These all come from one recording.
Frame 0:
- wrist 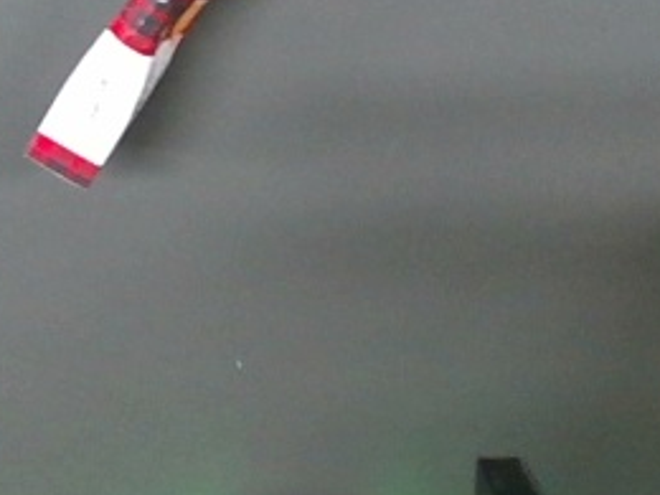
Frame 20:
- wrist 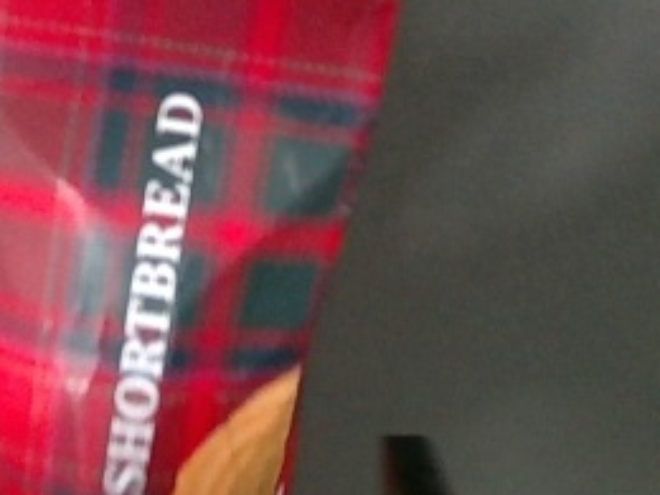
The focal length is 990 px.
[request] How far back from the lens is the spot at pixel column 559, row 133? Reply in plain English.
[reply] The camera is 0.205 m from the spot at pixel column 559, row 133.
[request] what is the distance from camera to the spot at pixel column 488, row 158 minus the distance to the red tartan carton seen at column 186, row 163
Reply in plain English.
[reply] Looks like 0.101 m.
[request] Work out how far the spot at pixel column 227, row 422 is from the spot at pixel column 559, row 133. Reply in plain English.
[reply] 0.115 m
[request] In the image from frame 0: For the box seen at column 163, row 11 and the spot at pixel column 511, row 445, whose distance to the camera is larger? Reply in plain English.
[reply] My answer is the spot at pixel column 511, row 445.
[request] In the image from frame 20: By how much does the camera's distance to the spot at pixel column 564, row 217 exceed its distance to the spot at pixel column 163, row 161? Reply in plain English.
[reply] Around 0.107 m deeper.
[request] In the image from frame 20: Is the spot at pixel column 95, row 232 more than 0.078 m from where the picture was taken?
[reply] yes
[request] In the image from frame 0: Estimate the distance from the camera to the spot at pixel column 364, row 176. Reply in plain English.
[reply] 0.682 m from the camera.
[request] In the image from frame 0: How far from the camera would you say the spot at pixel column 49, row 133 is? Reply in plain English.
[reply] 0.591 m or so.
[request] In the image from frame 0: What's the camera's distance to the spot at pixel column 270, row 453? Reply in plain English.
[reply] Looks like 0.775 m.
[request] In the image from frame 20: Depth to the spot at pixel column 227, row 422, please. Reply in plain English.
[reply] Roughly 0.117 m from the viewpoint.
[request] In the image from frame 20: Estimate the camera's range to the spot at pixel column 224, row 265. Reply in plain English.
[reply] 0.109 m from the camera.
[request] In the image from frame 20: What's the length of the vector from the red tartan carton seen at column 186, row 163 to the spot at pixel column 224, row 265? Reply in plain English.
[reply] I'd say 0.012 m.
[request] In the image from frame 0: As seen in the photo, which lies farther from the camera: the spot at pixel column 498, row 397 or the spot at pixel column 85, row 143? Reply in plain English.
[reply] The spot at pixel column 498, row 397 lies farther out.
